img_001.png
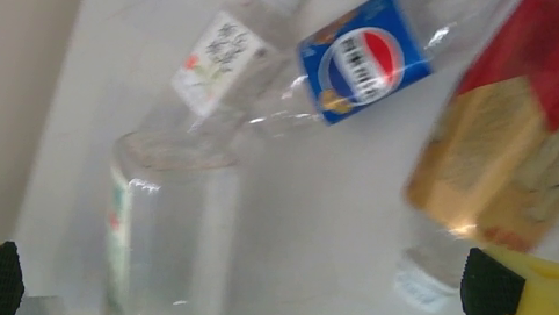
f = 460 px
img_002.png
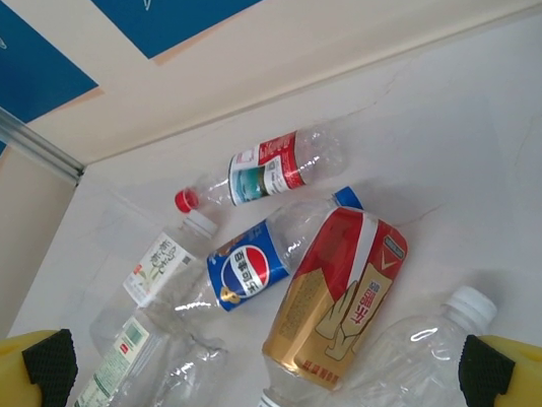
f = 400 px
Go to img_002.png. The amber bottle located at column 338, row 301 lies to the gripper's right.
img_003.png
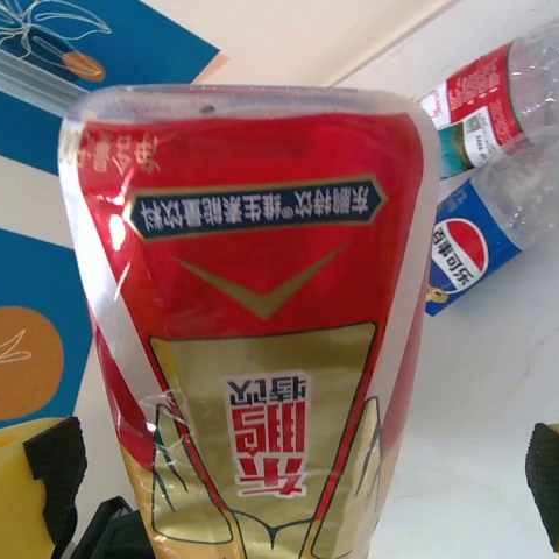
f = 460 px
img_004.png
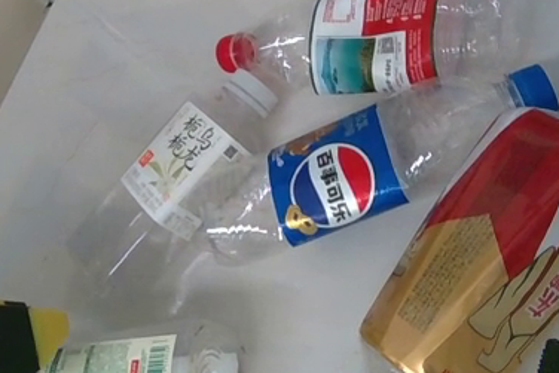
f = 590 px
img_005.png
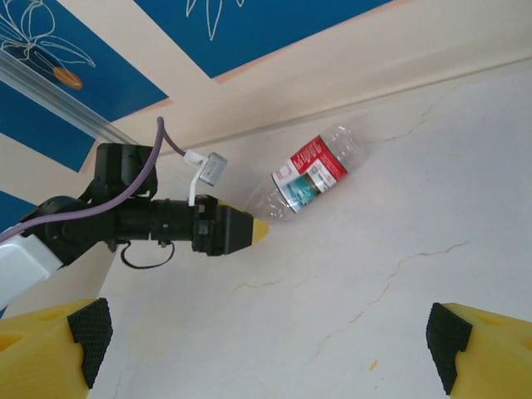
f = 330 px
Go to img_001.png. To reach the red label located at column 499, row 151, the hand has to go right.
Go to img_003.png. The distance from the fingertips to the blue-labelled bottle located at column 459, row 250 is 24.1 cm.
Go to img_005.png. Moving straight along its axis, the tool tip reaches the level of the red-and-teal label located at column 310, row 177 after 33.7 cm.
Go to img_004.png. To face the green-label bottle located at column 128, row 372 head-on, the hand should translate 7.1 cm left and 19.2 cm down.
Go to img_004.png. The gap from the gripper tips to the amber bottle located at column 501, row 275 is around 19.3 cm.
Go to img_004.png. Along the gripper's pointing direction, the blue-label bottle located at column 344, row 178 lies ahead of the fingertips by 23.0 cm.
